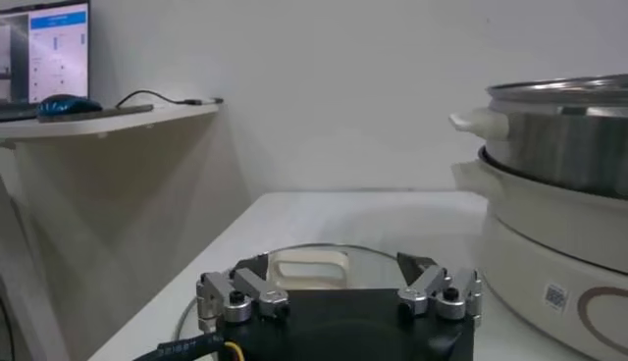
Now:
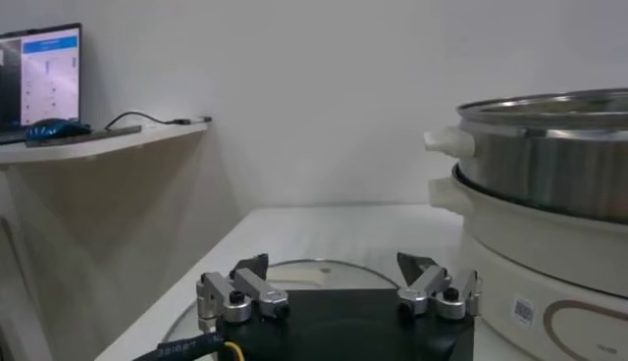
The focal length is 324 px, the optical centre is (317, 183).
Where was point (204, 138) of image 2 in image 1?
[215, 120]
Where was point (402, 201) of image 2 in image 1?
[415, 188]
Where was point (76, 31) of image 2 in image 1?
[84, 7]
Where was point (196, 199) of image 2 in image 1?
[206, 182]
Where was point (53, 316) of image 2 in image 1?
[61, 295]
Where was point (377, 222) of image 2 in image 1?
[390, 208]
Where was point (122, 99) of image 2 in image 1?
[132, 78]
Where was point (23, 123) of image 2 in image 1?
[31, 100]
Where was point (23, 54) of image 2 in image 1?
[30, 30]
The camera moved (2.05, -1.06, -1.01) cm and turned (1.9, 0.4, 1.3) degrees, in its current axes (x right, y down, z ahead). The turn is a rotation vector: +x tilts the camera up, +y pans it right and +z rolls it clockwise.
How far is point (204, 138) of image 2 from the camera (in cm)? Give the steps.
Match in image 1: (215, 120)
Lens distortion: small
Without the rotation = (215, 120) rotated by (-1.9, -0.4, -1.3) degrees = (212, 133)
Parallax in x = 212 - 204 = 8 px, too small to triangulate
Estimated depth ~ 74.8 cm
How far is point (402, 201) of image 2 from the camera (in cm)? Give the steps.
Match in image 1: (415, 188)
Lens distortion: small
Without the rotation = (415, 188) rotated by (-1.9, -0.4, -1.3) degrees = (413, 197)
Parallax in x = 413 - 402 = 11 px
Pixels from centre = 413 - 317 = 96 px
Depth = (focal length * move right - pixels from centre * move ahead) / parallax = (324 * 2.05 - 96 * (-1.01)) / 11 = (664.2 - (-96.96)) / 11 = 761.16 / 11 = 69.2 cm
